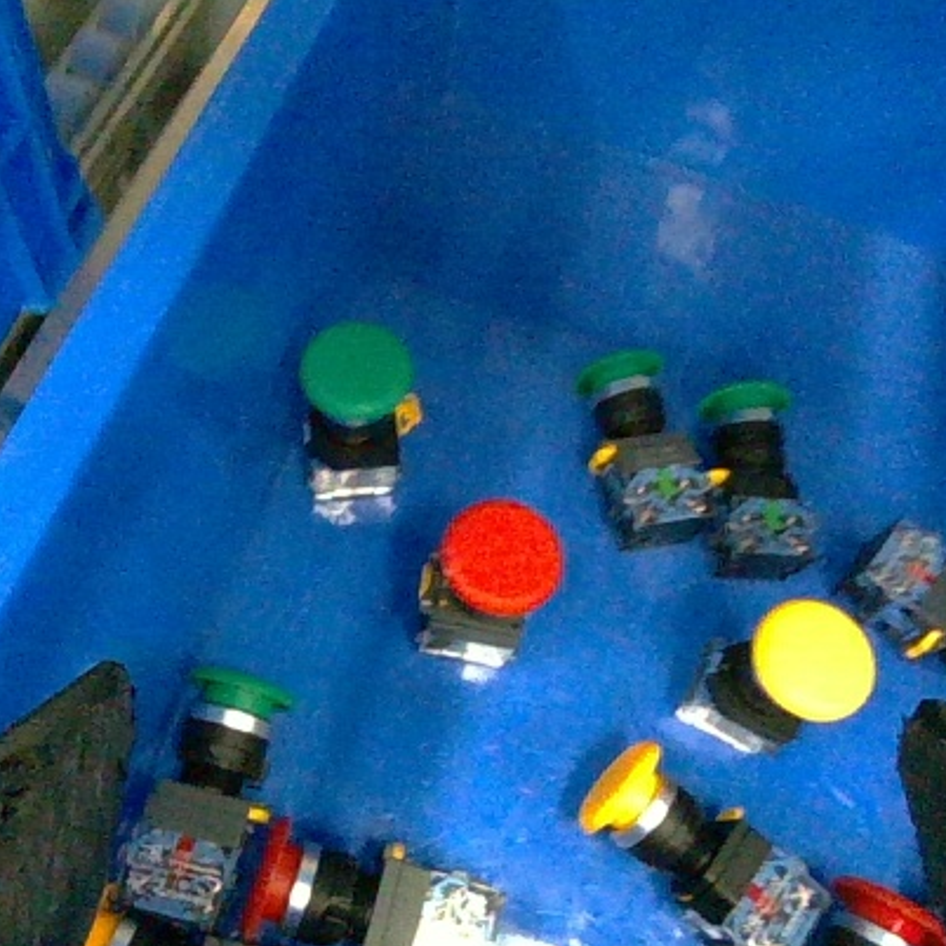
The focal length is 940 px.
The vertical direction in the picture that takes the blue box seen at (768, 140) to the yellow cap seen at (815, 662) is down.
To be horizontally centred in the photo, the yellow cap seen at (815, 662) would need to move left.
the depth move for the yellow cap seen at (815, 662) to reach the blue box seen at (768, 140), relative to the camera, is farther
To be in the horizontal centre of the wrist-camera image, the blue box seen at (768, 140) would need to be nudged to the left.
